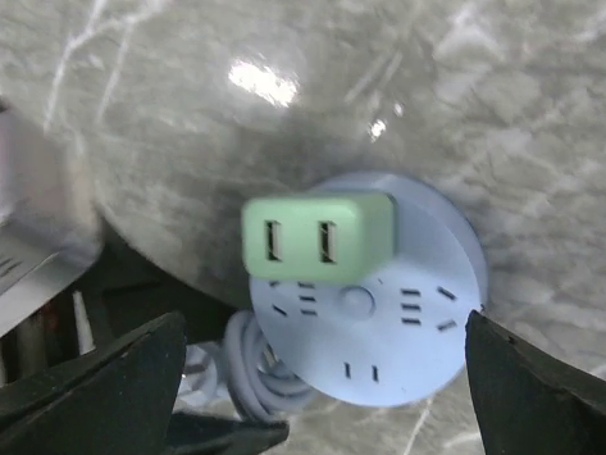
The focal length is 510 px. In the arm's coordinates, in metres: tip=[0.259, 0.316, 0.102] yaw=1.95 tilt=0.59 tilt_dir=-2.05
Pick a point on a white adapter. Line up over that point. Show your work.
White adapter: pixel (10, 228)
Spot straight below the gripper: (383, 256)
Gap right in the image ≈ -0.044 m
Gap up in the image ≈ 0.043 m
Image right, in the arm's axes = (cos(yaw), sin(yaw)) = (cos(1.95), sin(1.95)) = (-0.370, 0.929)
Image up, in the arm's axes = (-sin(yaw), cos(yaw)) = (-0.929, -0.370)
Move = gap right × image right + gap up × image up = -0.044 × (-0.370, 0.929) + 0.043 × (-0.929, -0.370) = (-0.024, -0.057) m
New position = tip + move = (0.259, 0.316) + (-0.024, -0.057) = (0.235, 0.259) m
Distance to move = √((-0.024)² + (-0.057)²) = 0.062 m
Lined up before moving (within 0.02 m)? 0.062 ≥ 0.02, so no
